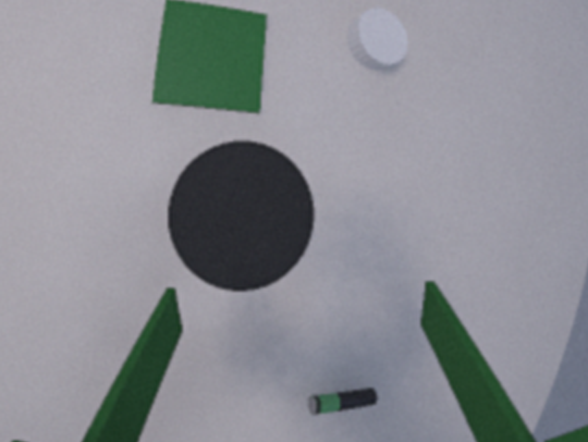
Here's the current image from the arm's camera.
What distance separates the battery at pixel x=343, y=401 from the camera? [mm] Depth: 259 mm.
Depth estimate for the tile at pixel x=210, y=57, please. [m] Around 0.212 m.
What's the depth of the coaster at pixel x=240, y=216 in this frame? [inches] Around 9.0 in.
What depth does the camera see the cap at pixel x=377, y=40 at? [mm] About 240 mm from the camera.
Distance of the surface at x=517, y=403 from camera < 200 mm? Nope
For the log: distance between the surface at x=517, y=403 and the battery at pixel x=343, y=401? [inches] Looks like 10.3 in.
